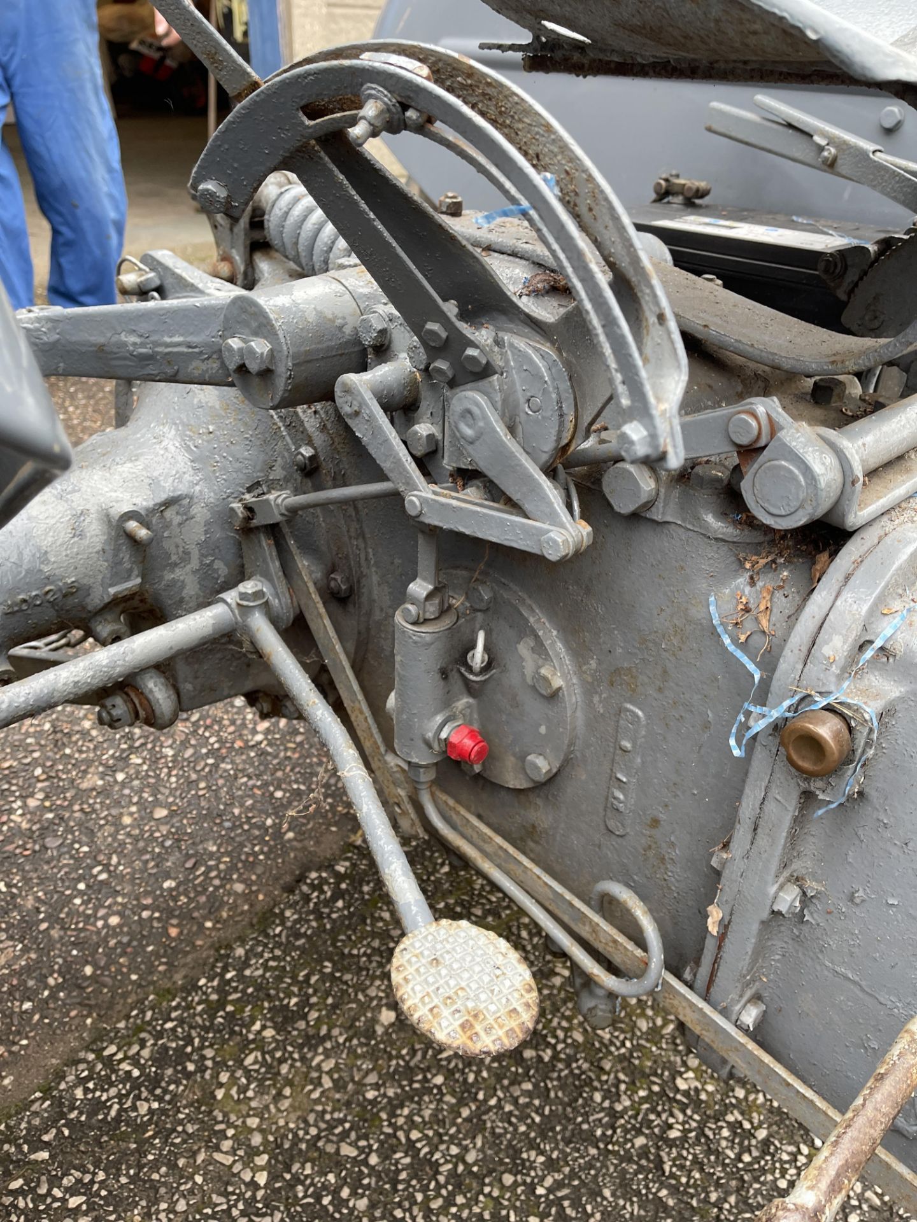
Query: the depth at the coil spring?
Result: roughly 41.3 inches
